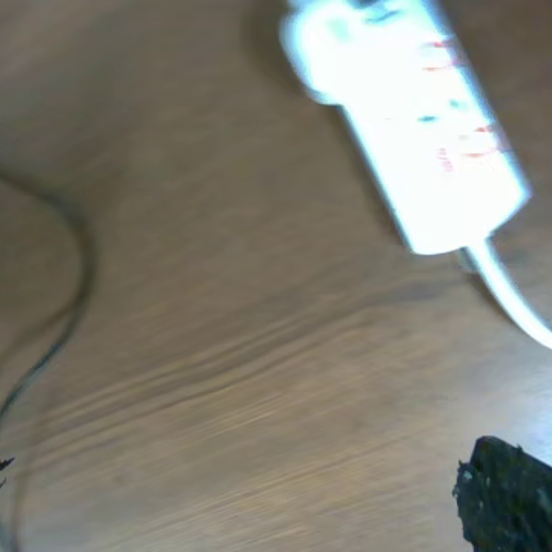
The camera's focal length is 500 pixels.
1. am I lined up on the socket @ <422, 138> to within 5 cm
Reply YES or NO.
NO.
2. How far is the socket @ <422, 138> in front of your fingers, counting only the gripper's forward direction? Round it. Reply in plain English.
Around 22 cm to go.
